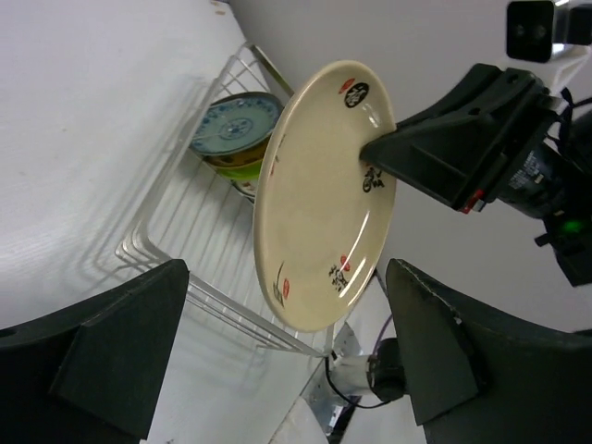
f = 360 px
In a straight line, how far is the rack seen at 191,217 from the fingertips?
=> 37.4 centimeters.
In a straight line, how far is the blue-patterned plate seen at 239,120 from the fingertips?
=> 42.3 centimeters.
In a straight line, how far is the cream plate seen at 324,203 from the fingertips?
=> 7.4 centimeters.
